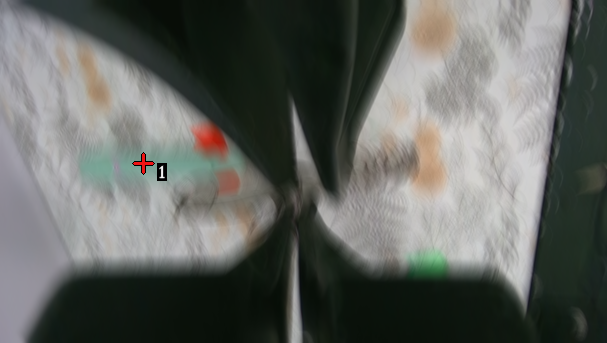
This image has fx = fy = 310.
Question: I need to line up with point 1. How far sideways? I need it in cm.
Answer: 20.1 cm to the left.

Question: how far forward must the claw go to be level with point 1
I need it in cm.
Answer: 17.7 cm.

